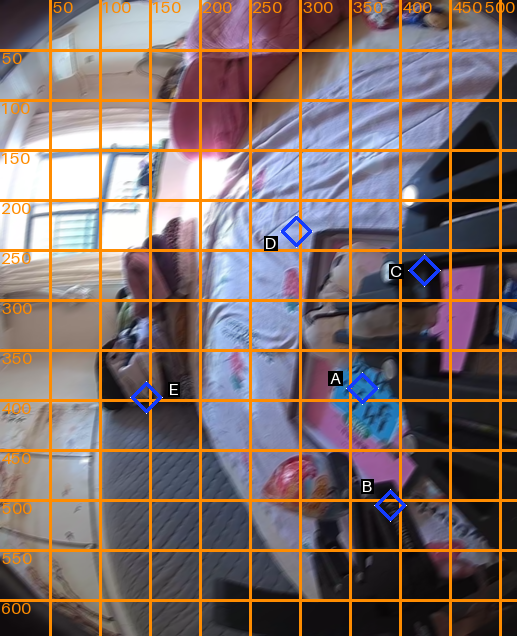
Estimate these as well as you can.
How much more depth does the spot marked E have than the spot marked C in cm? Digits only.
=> 108.8
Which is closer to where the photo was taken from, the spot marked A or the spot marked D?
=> spot marked A
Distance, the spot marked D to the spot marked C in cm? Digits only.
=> 35.0
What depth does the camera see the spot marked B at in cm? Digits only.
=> 9.1
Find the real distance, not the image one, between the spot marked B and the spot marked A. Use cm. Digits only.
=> 20.0
